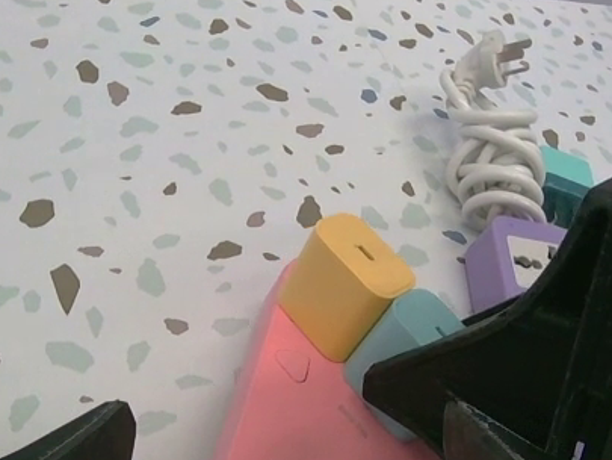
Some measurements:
[request] Is the yellow plug seen at 349,282 on the gripper's right or left side?
[reply] right
[request] Fingers closer to the strip seen at 310,457 or the purple socket block seen at 514,254?
[reply] the strip
[request] Along the gripper's forward direction, how far do the fingertips have left to the yellow plug seen at 349,282? In millimetres, please.
[reply] roughly 72 millimetres
